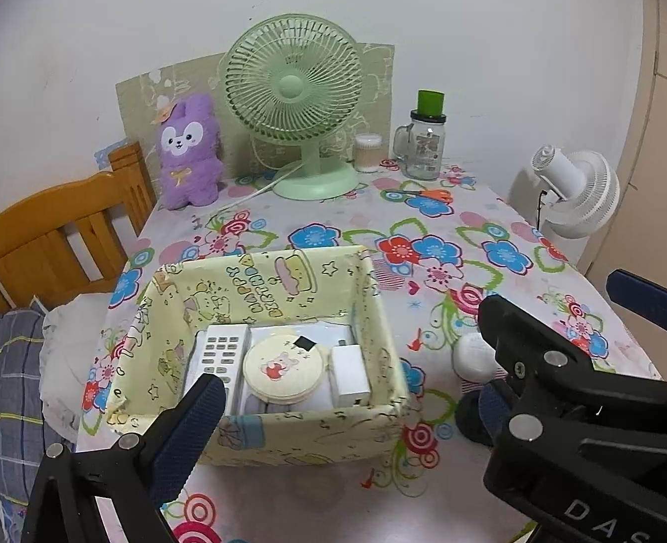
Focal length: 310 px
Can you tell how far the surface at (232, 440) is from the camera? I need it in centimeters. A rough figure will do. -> 15 cm
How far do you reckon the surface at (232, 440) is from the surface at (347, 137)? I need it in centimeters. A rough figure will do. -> 65 cm
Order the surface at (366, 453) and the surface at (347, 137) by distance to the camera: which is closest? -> The surface at (366, 453)
